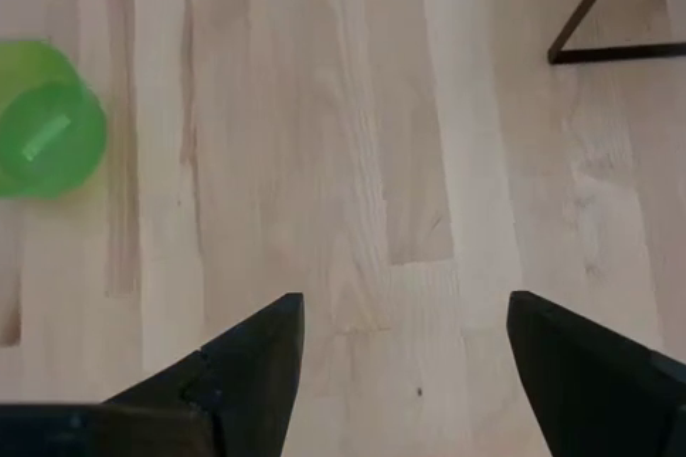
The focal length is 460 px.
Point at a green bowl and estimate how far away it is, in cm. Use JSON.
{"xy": [13, 119], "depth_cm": 35.6}
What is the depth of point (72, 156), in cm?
35.0
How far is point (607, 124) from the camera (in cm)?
34.1
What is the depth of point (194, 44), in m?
0.363
